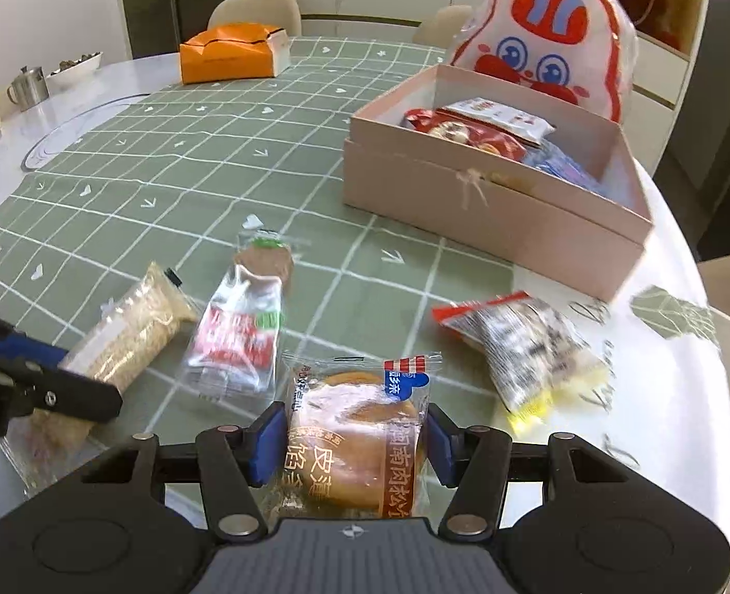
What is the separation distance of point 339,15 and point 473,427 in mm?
1524

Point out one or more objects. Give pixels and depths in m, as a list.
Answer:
- open pink box [492,218]: 0.223 m
- brown biscuit packet [240,326]: 0.173 m
- speckled packet [530,353]: 0.167 m
- orange box [229,55]: 0.462 m
- bun [356,440]: 0.116 m
- rabbit-face bag [544,47]: 0.306 m

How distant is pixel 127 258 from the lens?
0.227 metres

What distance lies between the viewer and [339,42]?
58.0 cm

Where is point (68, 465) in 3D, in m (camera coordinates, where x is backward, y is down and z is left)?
(-0.129, 0.077, 0.139)

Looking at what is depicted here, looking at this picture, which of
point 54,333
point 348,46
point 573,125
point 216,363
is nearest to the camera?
point 216,363

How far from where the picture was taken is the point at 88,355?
137 mm

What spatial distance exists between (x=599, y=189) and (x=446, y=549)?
348 millimetres

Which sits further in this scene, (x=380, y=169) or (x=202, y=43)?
(x=202, y=43)

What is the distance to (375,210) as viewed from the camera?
10.20 inches

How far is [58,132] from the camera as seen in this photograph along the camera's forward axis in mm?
437

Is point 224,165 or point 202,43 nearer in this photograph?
point 224,165

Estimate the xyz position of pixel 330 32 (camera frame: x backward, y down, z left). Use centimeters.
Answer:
(-122.0, -100.6, 12.0)

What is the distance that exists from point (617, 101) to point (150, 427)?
0.472m

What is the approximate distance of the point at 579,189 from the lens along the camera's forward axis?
18.6 centimetres

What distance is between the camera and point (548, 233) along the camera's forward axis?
0.211 m

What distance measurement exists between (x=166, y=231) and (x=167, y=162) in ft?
0.378

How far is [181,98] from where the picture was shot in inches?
17.89
